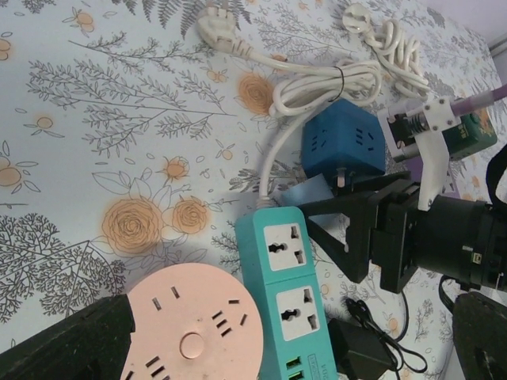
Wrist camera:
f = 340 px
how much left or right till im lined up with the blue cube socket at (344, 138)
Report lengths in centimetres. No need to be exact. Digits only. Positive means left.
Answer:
-5
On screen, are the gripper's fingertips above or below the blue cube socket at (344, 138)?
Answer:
below
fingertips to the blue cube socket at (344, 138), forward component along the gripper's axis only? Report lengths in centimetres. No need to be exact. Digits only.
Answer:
22
